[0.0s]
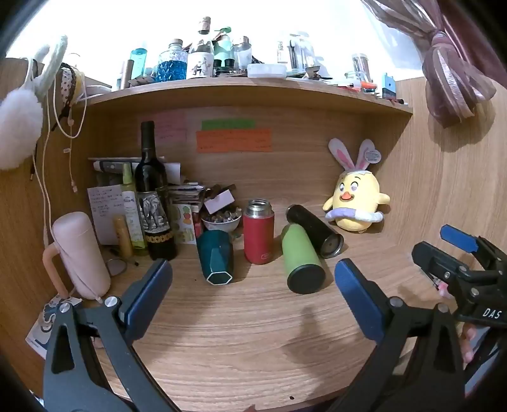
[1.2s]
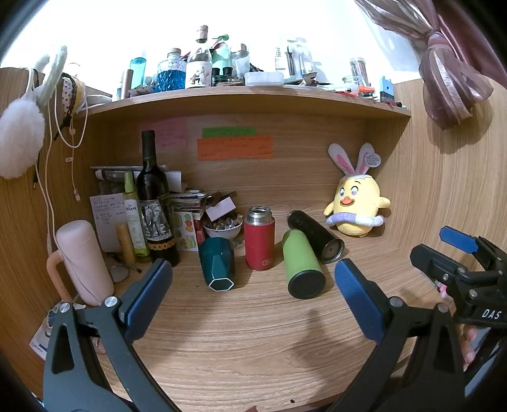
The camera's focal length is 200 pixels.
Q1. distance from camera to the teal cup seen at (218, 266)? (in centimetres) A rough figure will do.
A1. 33 cm or so.

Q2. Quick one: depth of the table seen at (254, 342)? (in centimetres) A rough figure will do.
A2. The table seen at (254, 342) sits about 22 cm away.

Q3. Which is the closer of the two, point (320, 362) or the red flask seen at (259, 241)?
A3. Pretty sure it's point (320, 362).

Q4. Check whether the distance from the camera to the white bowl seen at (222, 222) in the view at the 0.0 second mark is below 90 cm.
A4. yes

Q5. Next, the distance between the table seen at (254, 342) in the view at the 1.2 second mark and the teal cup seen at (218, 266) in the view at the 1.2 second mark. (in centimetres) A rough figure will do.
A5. Around 15 cm.

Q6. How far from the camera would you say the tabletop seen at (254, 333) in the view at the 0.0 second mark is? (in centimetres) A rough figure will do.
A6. Depth: 23 cm.

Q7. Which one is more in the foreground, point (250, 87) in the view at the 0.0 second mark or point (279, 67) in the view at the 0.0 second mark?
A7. That's point (279, 67) in the view at the 0.0 second mark.

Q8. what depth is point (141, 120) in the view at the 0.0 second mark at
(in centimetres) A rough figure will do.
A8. 45 cm from the camera.

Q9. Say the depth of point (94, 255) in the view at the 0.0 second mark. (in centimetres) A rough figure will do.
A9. That's 24 cm.

